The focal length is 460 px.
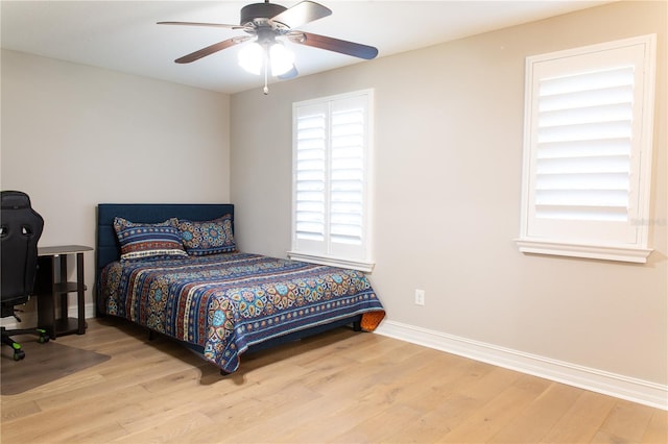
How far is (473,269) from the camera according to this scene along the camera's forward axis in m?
3.35

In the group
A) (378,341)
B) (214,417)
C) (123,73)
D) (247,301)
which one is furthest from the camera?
(123,73)

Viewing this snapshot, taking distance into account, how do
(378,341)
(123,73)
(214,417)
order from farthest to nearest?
(123,73) → (378,341) → (214,417)

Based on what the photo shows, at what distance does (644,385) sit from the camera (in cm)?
265

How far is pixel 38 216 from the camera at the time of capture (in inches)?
125

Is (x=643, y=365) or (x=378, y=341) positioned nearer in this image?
(x=643, y=365)

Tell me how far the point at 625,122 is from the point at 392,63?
178 centimetres

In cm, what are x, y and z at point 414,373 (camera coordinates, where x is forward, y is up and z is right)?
(304, -100, 53)

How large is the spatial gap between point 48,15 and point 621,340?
161 inches

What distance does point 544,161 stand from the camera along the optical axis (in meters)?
2.95

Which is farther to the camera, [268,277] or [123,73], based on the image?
[123,73]

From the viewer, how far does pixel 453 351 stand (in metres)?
3.44

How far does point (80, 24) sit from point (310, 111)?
1946 millimetres

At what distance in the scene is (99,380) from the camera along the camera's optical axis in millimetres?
2846

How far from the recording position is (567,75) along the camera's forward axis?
2838mm

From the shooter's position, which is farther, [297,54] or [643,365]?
[297,54]

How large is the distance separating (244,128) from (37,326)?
2.73m

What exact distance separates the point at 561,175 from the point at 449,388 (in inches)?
58.3

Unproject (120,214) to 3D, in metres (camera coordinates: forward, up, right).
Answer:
(4.32, 0.07, -1.99)

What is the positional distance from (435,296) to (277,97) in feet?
8.44

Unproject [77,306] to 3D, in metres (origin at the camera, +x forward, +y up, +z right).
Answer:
(3.88, -0.71, -2.15)

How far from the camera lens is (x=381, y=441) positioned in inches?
86.6

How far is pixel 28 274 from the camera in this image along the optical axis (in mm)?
3166
